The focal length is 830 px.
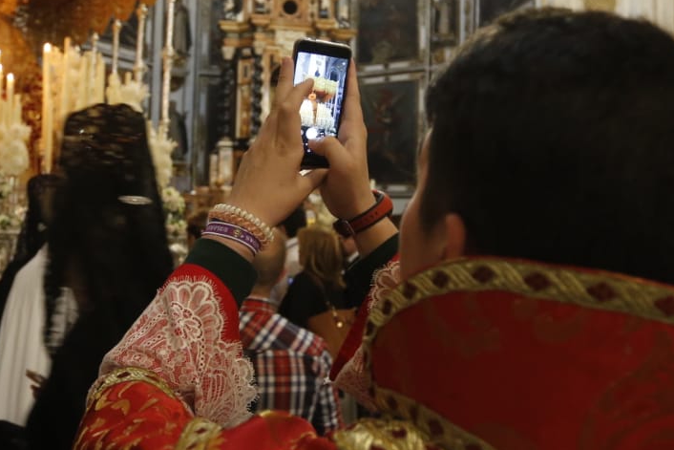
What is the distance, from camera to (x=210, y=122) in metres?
19.2

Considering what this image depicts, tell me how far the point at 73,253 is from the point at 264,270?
1082 mm

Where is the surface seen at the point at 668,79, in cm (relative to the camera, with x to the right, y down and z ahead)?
(29, -13, 75)

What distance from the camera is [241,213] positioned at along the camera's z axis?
3.21ft

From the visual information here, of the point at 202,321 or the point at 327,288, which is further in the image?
the point at 327,288

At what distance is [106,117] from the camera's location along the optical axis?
6.90ft

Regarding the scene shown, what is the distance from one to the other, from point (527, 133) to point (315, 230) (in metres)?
3.52

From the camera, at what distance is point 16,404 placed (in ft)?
9.20

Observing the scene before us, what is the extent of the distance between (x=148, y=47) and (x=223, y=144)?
18.0 feet

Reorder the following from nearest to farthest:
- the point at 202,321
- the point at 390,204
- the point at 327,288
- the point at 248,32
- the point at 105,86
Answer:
the point at 202,321
the point at 390,204
the point at 327,288
the point at 105,86
the point at 248,32

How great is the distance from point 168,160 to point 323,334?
11.6 feet

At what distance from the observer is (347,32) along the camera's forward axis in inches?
635

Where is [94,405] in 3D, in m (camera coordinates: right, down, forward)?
(-0.27, 0.20, 0.90)

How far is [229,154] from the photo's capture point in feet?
48.1

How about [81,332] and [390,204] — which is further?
[81,332]

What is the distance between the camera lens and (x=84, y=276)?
6.53 ft

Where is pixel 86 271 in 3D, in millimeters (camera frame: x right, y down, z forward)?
(-612, 114, 1992)

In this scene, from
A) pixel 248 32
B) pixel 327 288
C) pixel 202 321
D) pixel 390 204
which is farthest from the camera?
pixel 248 32

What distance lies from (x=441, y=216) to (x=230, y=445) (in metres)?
0.29

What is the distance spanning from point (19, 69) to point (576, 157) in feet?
32.4

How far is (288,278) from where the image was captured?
16.0ft

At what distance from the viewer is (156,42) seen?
18.8 meters

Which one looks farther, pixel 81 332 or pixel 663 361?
pixel 81 332
